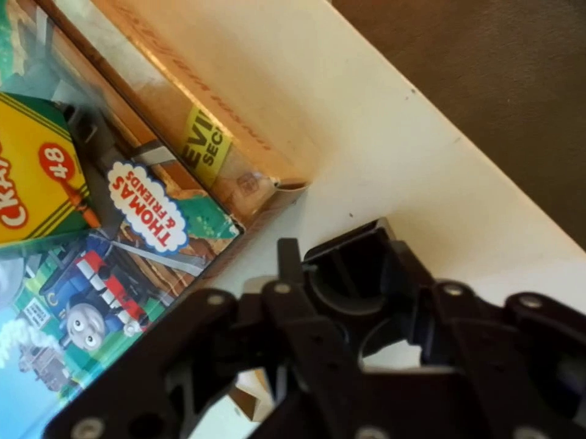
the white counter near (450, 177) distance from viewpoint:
0.243 metres
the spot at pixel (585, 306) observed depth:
0.233 metres
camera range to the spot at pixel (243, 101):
0.271 metres
